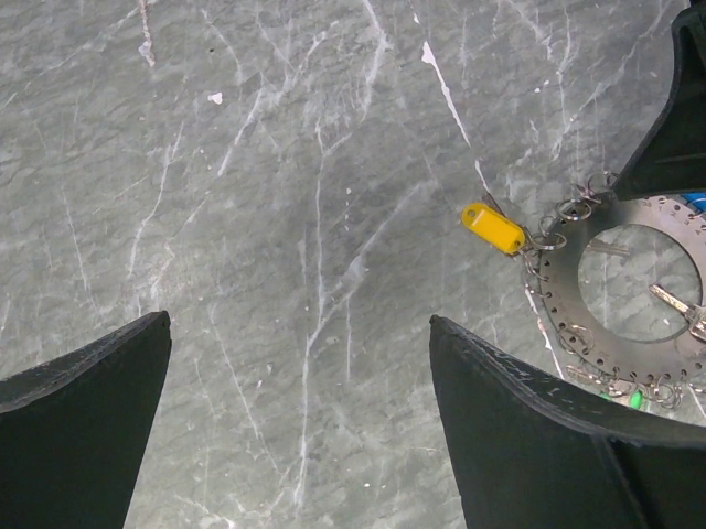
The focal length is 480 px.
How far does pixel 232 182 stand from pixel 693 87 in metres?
0.29

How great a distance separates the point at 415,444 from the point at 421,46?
1.024 feet

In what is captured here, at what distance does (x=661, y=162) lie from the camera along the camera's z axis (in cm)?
30.2

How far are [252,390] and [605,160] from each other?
0.32 metres

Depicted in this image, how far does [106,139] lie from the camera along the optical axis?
14.72 inches

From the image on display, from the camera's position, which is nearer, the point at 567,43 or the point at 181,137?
the point at 181,137

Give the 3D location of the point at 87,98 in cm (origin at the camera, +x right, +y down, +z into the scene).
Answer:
(-22.3, -14.0, 38.3)

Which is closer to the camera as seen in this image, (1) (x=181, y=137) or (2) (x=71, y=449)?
(2) (x=71, y=449)

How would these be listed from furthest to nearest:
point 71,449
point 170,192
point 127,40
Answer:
point 127,40
point 170,192
point 71,449

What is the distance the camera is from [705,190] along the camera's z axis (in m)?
0.29

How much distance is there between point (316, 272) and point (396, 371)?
0.09 metres

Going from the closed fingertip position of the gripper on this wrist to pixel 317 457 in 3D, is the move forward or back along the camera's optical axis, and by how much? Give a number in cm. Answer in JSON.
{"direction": "forward", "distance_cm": 17.2}

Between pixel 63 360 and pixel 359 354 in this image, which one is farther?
pixel 359 354

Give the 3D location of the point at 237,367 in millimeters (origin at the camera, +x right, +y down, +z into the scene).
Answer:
(-82, 73, 333)

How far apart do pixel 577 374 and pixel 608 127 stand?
19.4 cm

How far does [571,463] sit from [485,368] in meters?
0.03

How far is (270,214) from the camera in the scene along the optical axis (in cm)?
36.1

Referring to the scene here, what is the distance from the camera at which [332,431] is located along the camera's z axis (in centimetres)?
32.4

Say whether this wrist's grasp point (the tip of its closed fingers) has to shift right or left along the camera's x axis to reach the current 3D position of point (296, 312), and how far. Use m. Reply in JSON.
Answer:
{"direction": "left", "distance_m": 0.024}

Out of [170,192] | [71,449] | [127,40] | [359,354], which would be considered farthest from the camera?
[127,40]

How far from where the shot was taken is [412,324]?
0.34m

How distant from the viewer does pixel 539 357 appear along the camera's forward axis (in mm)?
340

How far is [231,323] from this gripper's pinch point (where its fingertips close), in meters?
0.21

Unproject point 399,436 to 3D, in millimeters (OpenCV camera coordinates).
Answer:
(31, 117, 325)

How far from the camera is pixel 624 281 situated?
35.4 centimetres

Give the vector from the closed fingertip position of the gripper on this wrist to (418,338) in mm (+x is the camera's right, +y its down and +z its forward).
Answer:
(63, 34, 193)

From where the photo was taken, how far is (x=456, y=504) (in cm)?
31.5
